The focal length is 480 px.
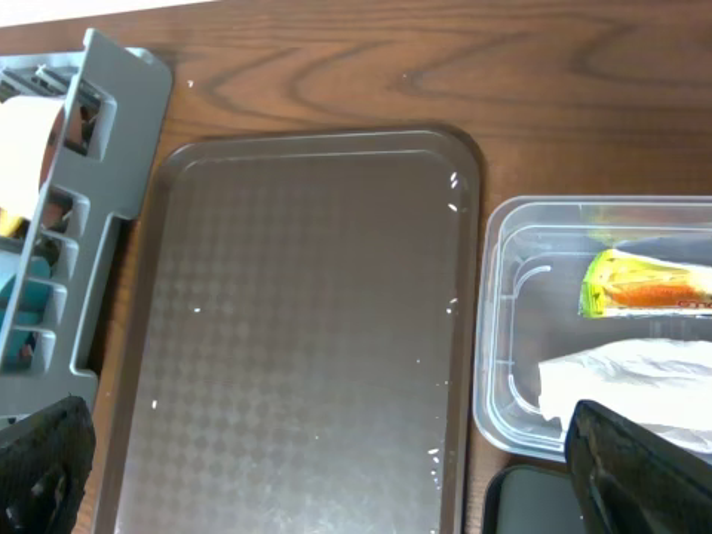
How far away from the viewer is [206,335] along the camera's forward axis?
0.41m

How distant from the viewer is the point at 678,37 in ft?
1.16

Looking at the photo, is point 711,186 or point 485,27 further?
point 485,27

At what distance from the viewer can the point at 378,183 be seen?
39.3 centimetres

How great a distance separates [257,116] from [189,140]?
7.5cm

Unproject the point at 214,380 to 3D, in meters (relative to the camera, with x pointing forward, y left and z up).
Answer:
(0.399, 0.120, -0.096)

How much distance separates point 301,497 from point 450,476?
11.2cm

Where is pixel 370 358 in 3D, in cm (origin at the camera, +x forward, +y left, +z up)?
(36.6, -1.0, -6.9)

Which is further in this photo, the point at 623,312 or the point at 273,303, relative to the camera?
the point at 273,303

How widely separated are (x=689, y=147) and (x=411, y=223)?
19.1cm

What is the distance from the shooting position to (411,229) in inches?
14.87

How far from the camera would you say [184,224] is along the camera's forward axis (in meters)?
0.44

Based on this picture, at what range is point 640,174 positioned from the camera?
0.34m

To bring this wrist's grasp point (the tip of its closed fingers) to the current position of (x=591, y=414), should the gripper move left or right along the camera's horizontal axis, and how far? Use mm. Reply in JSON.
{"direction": "right", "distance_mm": 50}

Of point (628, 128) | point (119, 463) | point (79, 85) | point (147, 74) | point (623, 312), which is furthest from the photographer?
point (147, 74)

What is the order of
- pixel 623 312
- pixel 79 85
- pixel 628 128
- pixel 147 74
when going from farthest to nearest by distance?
1. pixel 147 74
2. pixel 79 85
3. pixel 628 128
4. pixel 623 312

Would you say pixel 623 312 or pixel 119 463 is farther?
pixel 119 463

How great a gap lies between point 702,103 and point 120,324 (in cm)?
49.3

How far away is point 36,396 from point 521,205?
1.334 ft

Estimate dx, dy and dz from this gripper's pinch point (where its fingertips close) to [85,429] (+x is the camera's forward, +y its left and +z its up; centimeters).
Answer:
(-0.5, 4.6, 0.3)

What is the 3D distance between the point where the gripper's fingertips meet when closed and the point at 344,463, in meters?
0.28

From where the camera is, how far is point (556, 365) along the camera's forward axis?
307 millimetres

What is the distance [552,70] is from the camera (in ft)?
1.23

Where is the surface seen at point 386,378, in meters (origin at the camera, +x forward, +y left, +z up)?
(0.360, -0.022, -0.083)

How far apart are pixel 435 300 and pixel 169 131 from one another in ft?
1.02

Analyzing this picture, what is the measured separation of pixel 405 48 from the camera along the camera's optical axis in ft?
1.35

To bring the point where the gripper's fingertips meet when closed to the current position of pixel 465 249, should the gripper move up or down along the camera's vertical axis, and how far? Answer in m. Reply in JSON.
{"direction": "up", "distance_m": 0.047}
